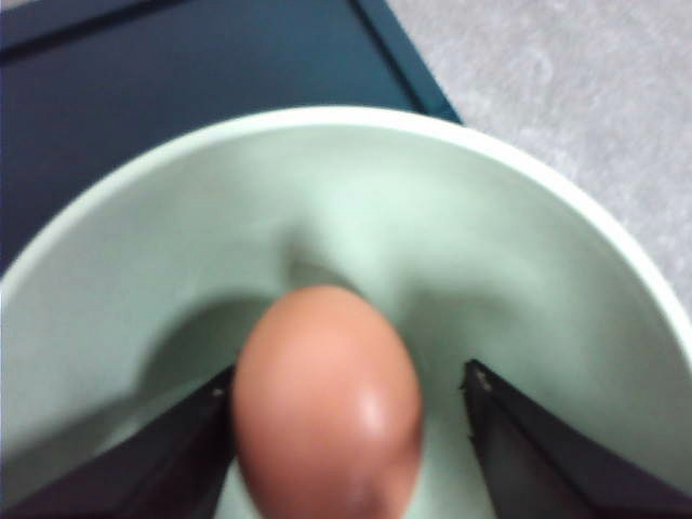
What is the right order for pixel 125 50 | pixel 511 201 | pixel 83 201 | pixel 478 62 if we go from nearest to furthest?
1. pixel 83 201
2. pixel 511 201
3. pixel 125 50
4. pixel 478 62

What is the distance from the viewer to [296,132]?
0.099 metres

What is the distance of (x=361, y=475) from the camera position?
0.096 meters

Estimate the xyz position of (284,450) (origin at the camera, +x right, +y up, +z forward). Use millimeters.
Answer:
(-15, -38, 97)

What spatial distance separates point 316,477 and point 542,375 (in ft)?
0.213

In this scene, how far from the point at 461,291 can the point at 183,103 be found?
103mm

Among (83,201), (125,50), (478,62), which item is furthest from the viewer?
(478,62)

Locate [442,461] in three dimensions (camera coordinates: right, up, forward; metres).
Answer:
(0.023, -0.057, 0.139)

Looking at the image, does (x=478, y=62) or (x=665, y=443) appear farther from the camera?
(x=478, y=62)

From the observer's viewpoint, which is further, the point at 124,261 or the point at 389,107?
the point at 389,107

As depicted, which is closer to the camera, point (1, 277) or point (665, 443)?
point (665, 443)

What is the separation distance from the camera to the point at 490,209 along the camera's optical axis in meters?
0.116

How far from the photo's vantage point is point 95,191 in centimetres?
8.7

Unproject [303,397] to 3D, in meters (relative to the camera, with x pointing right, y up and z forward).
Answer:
(-0.011, -0.028, 0.098)

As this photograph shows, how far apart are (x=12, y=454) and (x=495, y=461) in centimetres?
9.0

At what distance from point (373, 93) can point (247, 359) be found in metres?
0.104

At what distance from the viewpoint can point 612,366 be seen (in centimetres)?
11.2

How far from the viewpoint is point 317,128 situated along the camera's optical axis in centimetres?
9.9

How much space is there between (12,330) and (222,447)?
46mm

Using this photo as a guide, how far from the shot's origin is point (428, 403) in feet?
0.477

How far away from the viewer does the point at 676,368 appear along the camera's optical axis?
0.325 feet

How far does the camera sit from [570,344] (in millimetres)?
120
